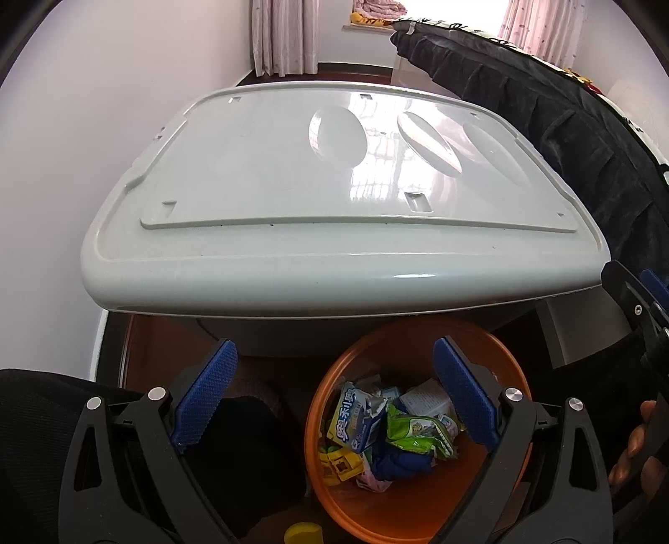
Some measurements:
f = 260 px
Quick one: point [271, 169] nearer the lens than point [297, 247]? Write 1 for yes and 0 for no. 0
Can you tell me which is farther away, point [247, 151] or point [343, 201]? Point [247, 151], it's more distant.
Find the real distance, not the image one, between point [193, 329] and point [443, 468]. Around 401 millimeters.
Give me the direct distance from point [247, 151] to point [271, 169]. 53 millimeters
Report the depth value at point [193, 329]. It's about 276 millimeters away.
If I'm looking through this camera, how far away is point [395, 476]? 261 millimeters or so.
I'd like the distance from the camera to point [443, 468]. It's 273 millimeters away.
